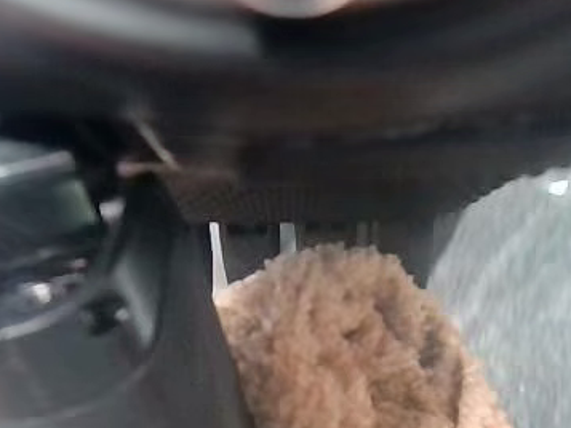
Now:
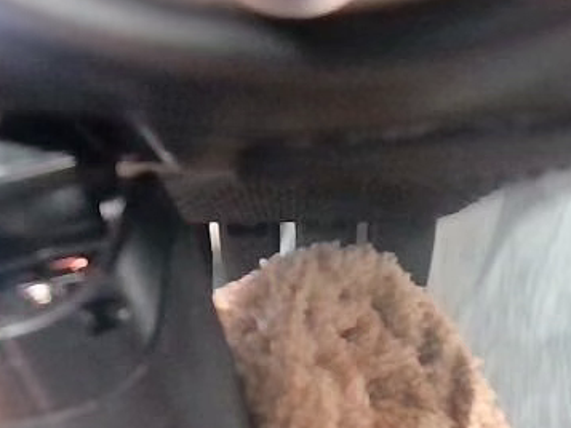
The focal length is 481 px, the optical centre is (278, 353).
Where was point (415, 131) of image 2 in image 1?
on the gripper
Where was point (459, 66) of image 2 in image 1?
on the gripper
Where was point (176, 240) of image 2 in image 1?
on the gripper
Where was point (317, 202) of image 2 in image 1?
on the gripper
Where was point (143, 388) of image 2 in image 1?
on the gripper
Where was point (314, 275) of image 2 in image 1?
moved
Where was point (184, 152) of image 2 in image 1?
on the gripper
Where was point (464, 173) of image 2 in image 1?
on the gripper
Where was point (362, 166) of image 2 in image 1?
on the gripper
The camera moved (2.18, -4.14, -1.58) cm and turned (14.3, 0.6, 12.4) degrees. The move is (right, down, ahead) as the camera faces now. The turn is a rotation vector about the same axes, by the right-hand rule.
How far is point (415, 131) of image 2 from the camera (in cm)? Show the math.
In image 1: it moves with the camera, so can't triangulate
Estimated depth ≈ 5.7 cm
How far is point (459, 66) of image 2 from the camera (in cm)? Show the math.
In image 1: it moves with the camera, so can't triangulate
Estimated depth ≈ 4.8 cm
